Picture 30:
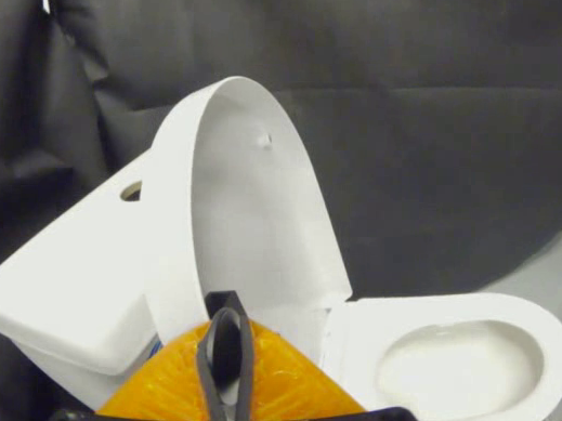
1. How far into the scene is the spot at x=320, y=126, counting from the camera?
Approximately 0.616 m.
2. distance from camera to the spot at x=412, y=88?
Approximately 0.587 m.
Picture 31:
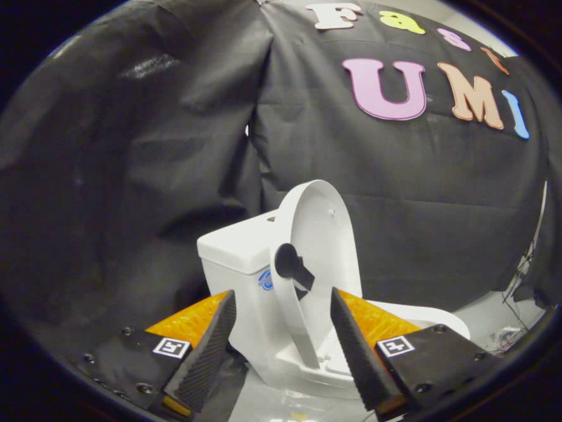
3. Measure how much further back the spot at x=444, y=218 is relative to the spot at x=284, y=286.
Approximately 0.385 m.
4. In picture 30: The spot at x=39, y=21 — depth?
Approximately 0.332 m.
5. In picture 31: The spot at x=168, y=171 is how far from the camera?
Approximately 0.375 m.
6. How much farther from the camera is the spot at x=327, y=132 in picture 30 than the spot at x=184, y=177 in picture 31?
0.219 m.
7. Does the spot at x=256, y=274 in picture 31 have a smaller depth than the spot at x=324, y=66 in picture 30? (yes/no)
Yes.
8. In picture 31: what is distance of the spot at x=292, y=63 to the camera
Approximately 0.614 m.
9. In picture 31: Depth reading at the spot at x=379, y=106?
Approximately 0.574 m.
